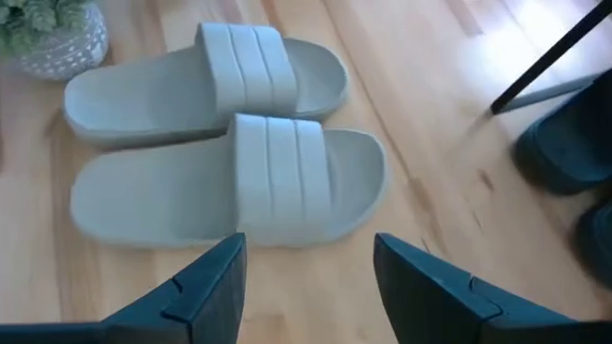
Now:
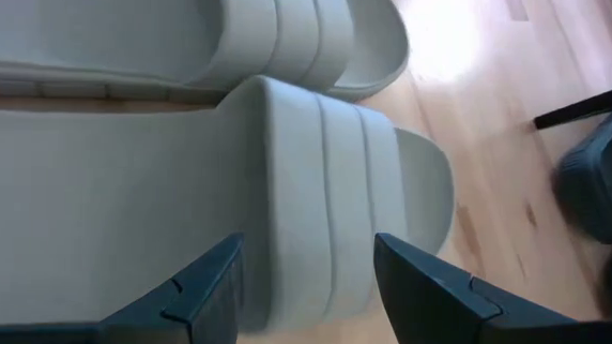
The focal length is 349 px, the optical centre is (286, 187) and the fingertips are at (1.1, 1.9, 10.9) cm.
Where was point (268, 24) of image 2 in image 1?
[239, 85]
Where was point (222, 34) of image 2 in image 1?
[216, 96]
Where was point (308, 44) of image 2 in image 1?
[265, 92]
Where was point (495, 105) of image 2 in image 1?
[445, 102]
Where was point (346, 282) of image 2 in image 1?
[280, 220]
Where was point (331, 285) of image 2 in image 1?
[270, 222]
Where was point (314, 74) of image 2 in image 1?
[278, 108]
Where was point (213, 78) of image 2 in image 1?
[220, 120]
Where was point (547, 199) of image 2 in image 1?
[505, 167]
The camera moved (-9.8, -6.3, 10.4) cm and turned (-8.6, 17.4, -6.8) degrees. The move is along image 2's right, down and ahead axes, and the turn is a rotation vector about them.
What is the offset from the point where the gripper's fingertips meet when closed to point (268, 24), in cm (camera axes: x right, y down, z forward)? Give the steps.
Same point in image 1: (239, 85)
Lens distortion: small
With the camera's turn undone = (239, 85) rotated by (8.6, -17.4, 6.8) degrees = (134, 0)
Disparity in x = 134 - 268 = -134 px
Pixels from centre = 134 - 286 = -152 px
Depth = (focal length * move right - pixels from centre * move ahead) / disparity = (349 * (-9.8) - (-152) * 10.4) / (-134) = (-3420.2 - (-1580.8)) / (-134) = -1839.4 / (-134) = 13.7 cm
Right of the camera = (x - centre x) * depth / focal length = (268 - 286) * 13.7 / 349 = -0.7 cm
Down from the camera = (y - centre y) * depth / focal length = (24 - 187) * 13.7 / 349 = -6.4 cm
Offset = (right, down, depth) - fingertips = (-0.7, -6.4, 13.7) - (1.1, 1.9, 10.9) = (-1.8, -8.3, 2.8) cm
Between the fingers? no
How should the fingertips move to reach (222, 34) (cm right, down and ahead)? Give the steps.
Same point in image 1: (216, 96)
Lens distortion: small
With the camera's turn undone = (216, 96) rotated by (8.6, -17.4, 6.8) degrees = (104, 6)
Disparity in x = 104 - 222 = -118 px
Pixels from centre = 104 - 286 = -182 px
Depth = (focal length * move right - pixels from centre * move ahead) / disparity = (349 * (-9.8) - (-182) * 10.4) / (-118) = (-3420.2 - (-1892.8)) / (-118) = -1527.4 / (-118) = 12.9 cm
Right of the camera = (x - centre x) * depth / focal length = (222 - 286) * 12.9 / 349 = -2.4 cm
Down from the camera = (y - centre y) * depth / focal length = (34 - 187) * 12.9 / 349 = -5.7 cm
Offset = (right, down, depth) - fingertips = (-2.4, -5.7, 12.9) - (1.1, 1.9, 10.9) = (-3.5, -7.6, 2.0) cm
Between the fingers? no
